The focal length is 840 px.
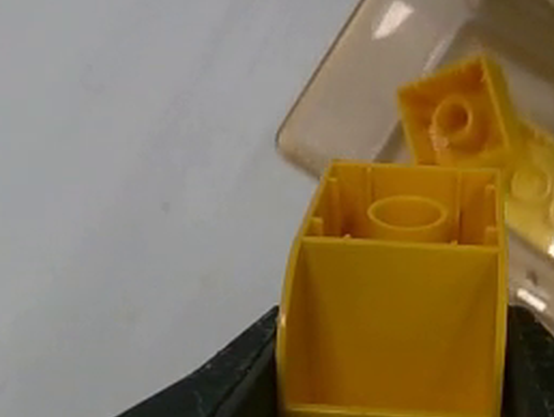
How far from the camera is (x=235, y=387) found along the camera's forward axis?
0.345 ft

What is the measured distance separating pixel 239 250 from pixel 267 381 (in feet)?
0.667

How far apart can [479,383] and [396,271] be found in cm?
2.1

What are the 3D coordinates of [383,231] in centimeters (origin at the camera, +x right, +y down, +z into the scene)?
(1.8, 0.4, 13.8)

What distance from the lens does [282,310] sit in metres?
0.121

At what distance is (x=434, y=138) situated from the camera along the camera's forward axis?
10.15 inches

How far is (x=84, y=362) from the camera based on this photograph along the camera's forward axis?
340mm

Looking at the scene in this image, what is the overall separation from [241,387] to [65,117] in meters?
0.273

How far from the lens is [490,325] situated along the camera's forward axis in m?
0.120

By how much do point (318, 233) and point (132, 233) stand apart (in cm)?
21.7

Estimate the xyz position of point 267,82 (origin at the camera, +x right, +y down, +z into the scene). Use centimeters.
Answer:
(-0.3, -4.7, 32.4)

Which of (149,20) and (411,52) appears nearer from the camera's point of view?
(411,52)

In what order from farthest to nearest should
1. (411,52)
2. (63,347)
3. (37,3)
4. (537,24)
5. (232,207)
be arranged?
(37,3), (63,347), (232,207), (411,52), (537,24)

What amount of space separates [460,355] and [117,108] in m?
0.253

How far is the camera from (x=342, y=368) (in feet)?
0.413

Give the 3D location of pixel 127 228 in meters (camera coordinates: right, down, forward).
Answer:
(-0.056, 0.008, 0.340)

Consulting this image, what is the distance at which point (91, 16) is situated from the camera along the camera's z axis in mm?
361

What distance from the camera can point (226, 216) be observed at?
0.323 metres

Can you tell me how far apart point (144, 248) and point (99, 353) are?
0.044m

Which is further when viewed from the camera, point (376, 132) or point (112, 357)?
point (112, 357)

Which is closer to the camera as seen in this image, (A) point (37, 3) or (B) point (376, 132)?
(B) point (376, 132)

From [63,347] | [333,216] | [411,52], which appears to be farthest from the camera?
[63,347]

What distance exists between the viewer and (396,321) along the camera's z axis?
12.3cm
